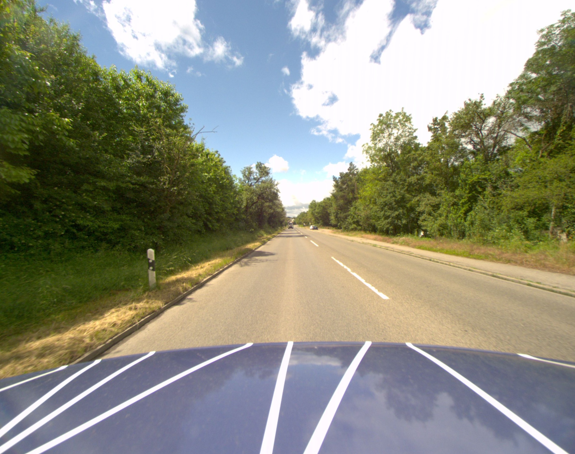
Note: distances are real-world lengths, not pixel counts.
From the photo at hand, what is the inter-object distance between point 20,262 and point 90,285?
1.93 metres

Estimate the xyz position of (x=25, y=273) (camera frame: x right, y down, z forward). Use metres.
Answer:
(-6.86, 1.22, 6.16)

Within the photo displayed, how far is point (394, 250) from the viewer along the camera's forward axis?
14.5 m

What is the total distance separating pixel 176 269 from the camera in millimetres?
8559

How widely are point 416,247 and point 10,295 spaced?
17501 mm

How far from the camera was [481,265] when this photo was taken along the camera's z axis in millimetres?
8917

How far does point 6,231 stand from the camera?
248 inches

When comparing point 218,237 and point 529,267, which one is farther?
point 218,237

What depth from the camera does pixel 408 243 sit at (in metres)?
16.3

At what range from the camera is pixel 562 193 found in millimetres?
10376

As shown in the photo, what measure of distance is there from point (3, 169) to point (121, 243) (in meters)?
3.64

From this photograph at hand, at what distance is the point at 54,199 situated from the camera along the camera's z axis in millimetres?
7212

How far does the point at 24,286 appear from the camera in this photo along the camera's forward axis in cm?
530

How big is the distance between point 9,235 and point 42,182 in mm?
2375

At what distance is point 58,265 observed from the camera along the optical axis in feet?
23.2

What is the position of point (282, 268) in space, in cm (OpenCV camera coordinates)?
(-20, 160, 885)

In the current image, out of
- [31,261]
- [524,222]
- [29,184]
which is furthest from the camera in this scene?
[524,222]

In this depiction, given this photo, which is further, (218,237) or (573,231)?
(218,237)

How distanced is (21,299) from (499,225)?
19270mm

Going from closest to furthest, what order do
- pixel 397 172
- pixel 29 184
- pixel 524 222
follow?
pixel 29 184, pixel 524 222, pixel 397 172

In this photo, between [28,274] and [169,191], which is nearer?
[28,274]

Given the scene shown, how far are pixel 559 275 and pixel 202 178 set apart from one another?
17582 millimetres

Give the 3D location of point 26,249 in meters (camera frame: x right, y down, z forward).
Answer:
(-7.12, 0.61, 6.42)
